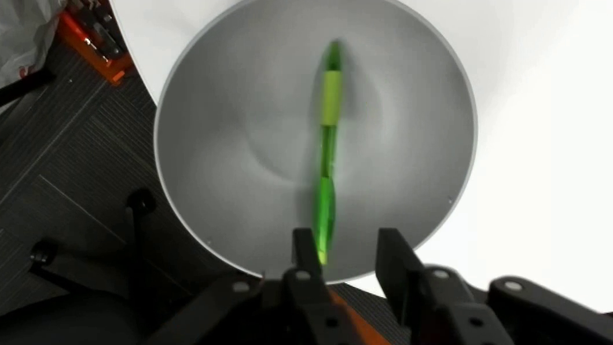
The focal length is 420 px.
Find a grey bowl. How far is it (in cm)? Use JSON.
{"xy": [235, 133], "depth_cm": 28.2}
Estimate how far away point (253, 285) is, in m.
0.122
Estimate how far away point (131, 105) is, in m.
1.096
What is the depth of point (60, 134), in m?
1.149
